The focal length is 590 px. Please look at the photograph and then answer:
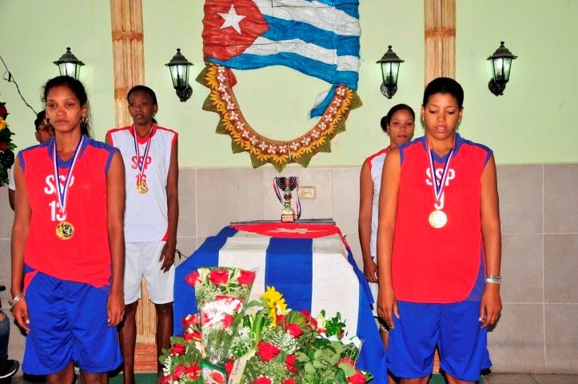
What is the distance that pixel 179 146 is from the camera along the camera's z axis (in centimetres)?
441

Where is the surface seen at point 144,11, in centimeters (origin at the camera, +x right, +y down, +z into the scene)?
(-106, -132, 432)

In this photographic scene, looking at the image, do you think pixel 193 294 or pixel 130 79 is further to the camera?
pixel 130 79

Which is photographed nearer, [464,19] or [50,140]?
[50,140]

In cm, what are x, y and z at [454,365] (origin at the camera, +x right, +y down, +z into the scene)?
(67, 70, 239)

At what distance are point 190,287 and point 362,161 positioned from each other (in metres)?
1.96

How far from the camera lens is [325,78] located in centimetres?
434

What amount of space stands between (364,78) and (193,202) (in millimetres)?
1549

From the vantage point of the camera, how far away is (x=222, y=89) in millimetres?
4328

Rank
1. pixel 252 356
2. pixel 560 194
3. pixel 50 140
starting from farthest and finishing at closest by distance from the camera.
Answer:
pixel 560 194
pixel 50 140
pixel 252 356

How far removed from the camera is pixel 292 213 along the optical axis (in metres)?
4.07

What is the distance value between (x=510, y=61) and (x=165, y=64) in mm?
2447

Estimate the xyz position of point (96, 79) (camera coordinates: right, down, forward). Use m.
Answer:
(-1.42, -0.83, 4.35)

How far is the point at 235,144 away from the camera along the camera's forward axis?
4348mm

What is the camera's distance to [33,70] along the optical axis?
14.4 ft

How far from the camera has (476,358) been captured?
2.39 m

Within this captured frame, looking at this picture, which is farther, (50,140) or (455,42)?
(455,42)

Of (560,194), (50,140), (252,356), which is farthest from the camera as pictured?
(560,194)

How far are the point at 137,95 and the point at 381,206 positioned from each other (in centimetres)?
184

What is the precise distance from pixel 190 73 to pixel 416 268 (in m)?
2.64

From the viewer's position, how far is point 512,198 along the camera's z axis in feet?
13.7

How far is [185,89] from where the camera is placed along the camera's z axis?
4336 millimetres

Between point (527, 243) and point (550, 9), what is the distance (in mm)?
1657
